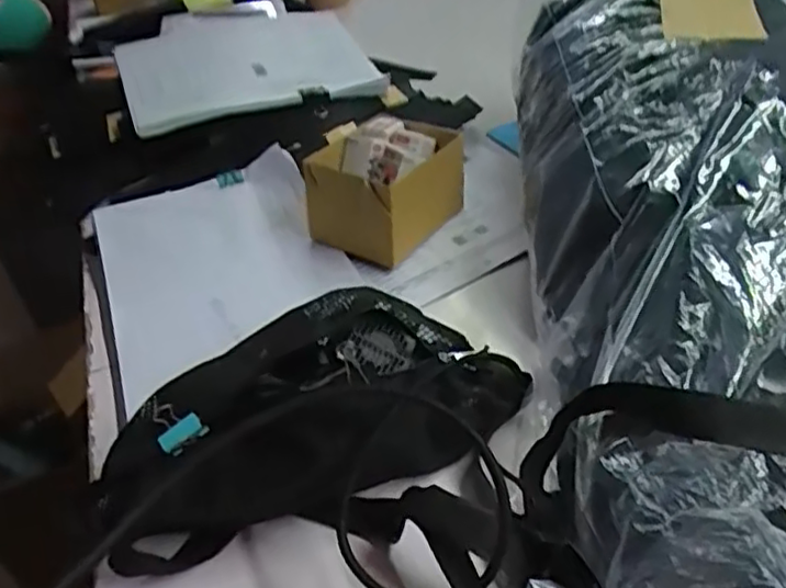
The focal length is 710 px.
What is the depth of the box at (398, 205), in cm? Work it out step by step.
Edge pixels: (305, 193), (463, 193)
Real span ≈ 15.3 cm
Apparent span = 463 − 305 = 158 px
Depth = focal length × real span ÷ apparent span = 710 × 15.3 ÷ 158 = 68.8 cm
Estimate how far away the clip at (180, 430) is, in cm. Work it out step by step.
Edge pixels: (160, 434), (206, 434)
Real span ≈ 2.7 cm
Apparent span = 206 − 160 = 46 px
Depth = focal length × real span ÷ apparent span = 710 × 2.7 ÷ 46 = 41.7 cm
